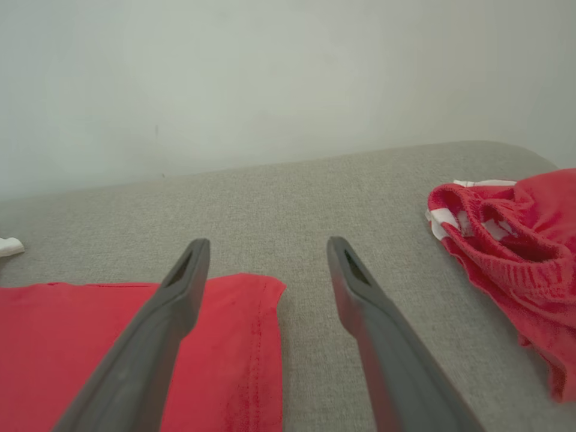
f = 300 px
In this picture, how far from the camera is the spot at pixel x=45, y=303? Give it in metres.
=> 0.205
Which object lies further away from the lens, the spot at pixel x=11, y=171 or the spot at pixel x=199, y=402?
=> spot at pixel x=11, y=171
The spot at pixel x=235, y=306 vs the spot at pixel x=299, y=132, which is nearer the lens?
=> spot at pixel x=235, y=306
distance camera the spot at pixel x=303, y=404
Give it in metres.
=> 0.154
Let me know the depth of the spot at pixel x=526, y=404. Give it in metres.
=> 0.146
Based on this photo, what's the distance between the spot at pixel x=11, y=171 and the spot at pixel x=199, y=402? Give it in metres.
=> 0.642
